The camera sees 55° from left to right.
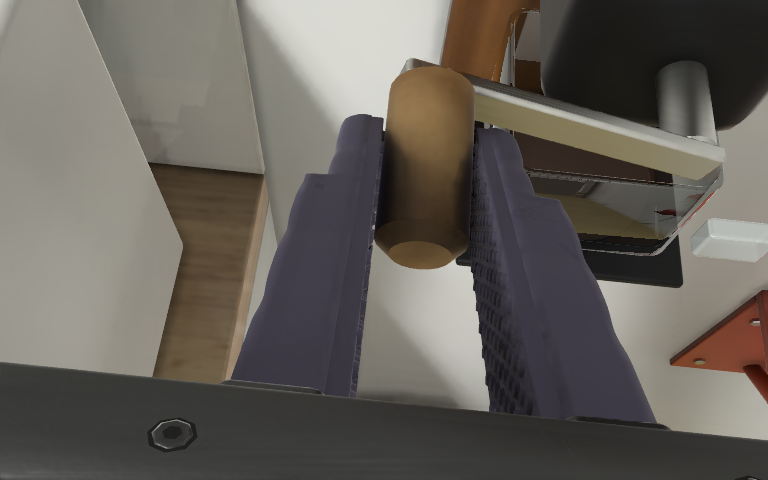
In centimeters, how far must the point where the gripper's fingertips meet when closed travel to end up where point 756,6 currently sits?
10.9

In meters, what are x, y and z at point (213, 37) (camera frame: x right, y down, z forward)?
(-0.093, -0.111, 0.401)

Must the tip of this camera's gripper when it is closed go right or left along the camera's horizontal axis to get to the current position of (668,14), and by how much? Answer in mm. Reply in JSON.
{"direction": "right", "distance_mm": 74}

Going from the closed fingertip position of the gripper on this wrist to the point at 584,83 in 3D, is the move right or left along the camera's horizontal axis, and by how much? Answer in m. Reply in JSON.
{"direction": "right", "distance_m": 0.057}

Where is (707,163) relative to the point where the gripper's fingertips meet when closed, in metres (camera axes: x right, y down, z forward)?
(0.086, -0.001, 0.015)

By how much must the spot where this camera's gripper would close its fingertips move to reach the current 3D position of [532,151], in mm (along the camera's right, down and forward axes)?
(64, -23, 165)

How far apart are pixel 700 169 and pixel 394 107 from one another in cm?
10.0

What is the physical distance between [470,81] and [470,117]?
1.3 cm

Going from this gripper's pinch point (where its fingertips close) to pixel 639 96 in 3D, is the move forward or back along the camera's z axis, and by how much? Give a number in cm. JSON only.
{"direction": "forward", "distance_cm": 4.7}

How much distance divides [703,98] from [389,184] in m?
0.111

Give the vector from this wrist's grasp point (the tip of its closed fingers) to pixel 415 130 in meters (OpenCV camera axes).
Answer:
(-0.004, -0.006, -0.022)

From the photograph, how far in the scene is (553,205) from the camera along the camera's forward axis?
15.8cm

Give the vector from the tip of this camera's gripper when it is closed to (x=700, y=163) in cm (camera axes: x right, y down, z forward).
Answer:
(8.4, -0.1, 1.5)

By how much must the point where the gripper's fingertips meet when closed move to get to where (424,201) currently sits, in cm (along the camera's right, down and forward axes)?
(-0.2, 1.3, -3.2)

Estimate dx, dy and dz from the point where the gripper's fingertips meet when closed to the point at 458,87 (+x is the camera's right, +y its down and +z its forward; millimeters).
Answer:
(8, -18, -14)

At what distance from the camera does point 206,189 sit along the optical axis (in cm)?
52.0

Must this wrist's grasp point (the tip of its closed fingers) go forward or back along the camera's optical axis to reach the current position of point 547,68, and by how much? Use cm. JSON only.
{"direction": "forward", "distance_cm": 5.6}

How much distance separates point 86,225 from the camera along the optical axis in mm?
318

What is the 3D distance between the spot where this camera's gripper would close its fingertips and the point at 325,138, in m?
0.289

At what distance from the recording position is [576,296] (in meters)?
0.124
